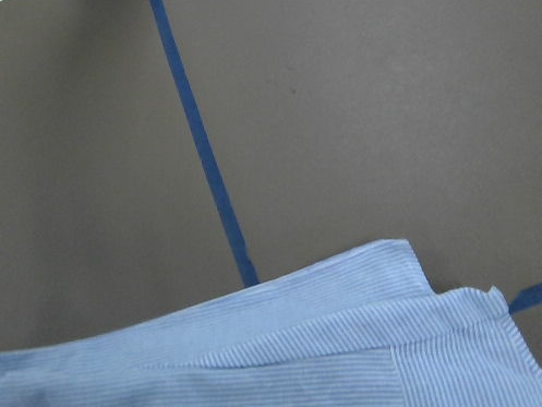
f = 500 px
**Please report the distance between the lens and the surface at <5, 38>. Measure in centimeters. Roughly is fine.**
44 centimeters

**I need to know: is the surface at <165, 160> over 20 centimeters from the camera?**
yes

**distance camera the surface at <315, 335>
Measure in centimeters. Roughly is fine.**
28 centimeters

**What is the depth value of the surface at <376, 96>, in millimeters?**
340 millimeters

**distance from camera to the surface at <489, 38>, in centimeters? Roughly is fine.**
34 centimeters

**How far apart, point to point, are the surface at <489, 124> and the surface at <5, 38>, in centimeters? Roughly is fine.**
40 centimeters

